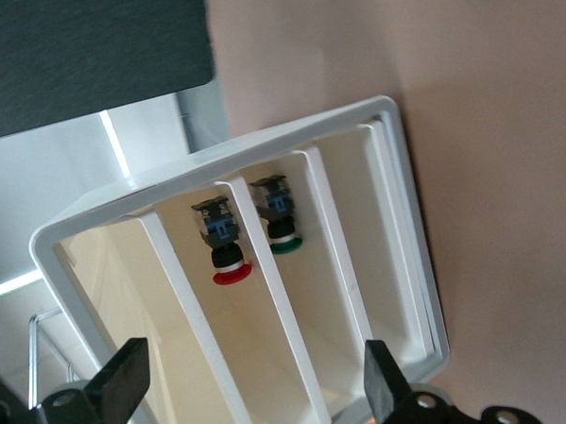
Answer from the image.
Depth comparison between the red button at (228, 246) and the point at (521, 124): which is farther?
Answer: the red button at (228, 246)
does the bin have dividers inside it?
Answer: yes, it does
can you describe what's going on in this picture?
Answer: a white bin split into narrow compartments sits on a plain tan surface, seen at a tilt. two push-button switches, one with a red cap and one with a green cap, lie in neighbouring compartments. the black gripper fingers show at the bottom edge of the view.
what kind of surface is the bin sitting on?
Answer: a plain tan or pinkish-brown surface
